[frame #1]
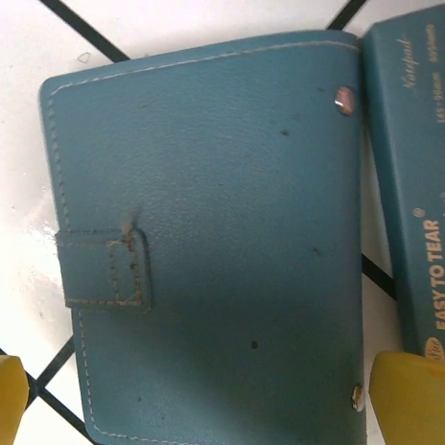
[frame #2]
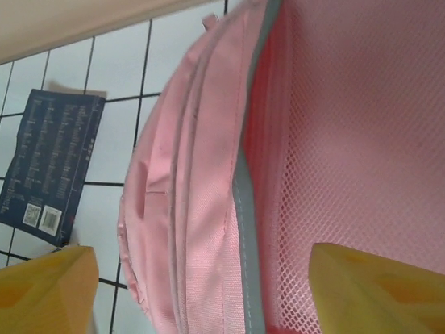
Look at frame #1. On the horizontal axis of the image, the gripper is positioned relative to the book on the left.
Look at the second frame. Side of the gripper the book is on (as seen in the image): left
